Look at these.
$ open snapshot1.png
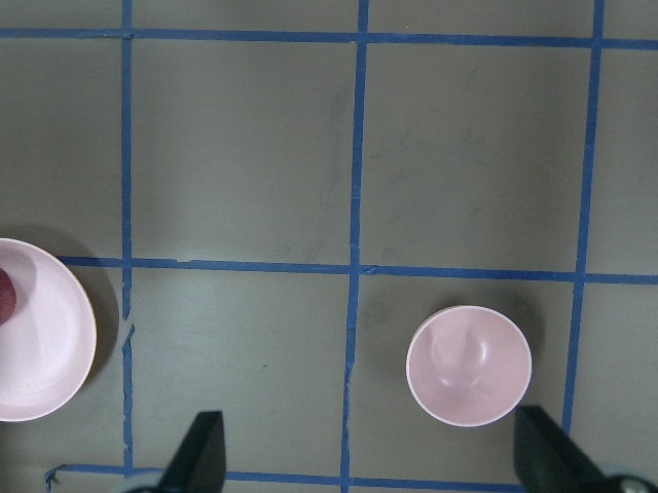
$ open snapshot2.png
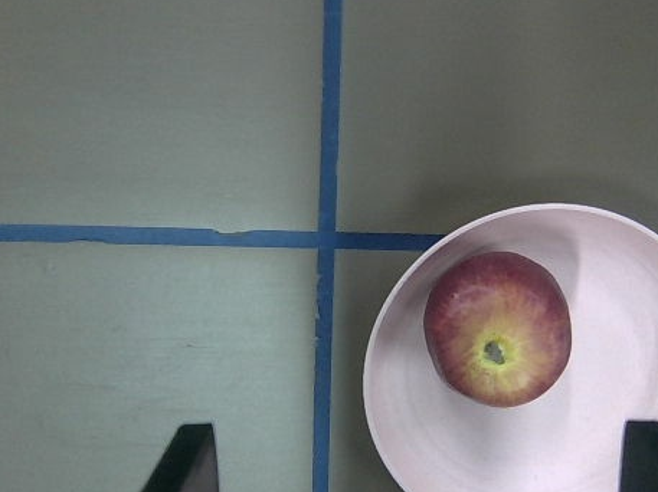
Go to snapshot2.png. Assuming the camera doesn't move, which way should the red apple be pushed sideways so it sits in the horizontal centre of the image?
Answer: Left.
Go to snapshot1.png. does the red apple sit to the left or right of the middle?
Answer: Left.
